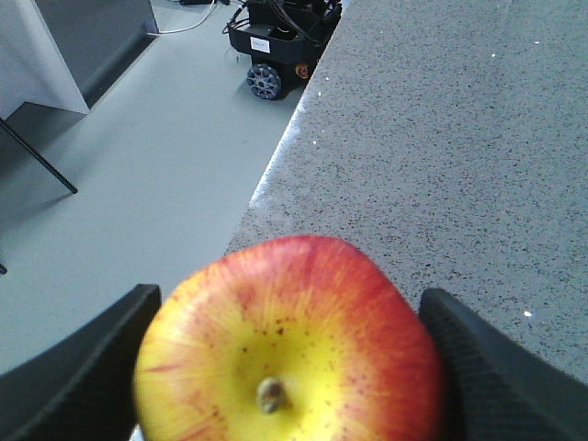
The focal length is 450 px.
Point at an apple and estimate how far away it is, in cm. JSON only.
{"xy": [287, 342], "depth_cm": 9.4}
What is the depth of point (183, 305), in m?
0.10
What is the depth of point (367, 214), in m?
0.45
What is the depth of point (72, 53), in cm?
179.6
